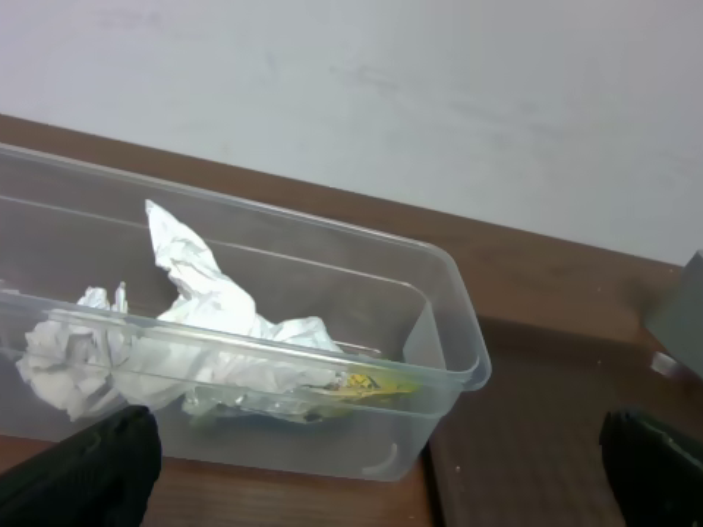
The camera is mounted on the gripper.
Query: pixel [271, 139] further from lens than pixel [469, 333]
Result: Yes
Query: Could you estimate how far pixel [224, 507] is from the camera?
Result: 24.4 cm
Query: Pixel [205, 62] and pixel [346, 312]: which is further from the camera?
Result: Pixel [205, 62]
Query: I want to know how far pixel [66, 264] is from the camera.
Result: 33.0 cm
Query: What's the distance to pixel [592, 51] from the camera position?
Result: 54.8 cm
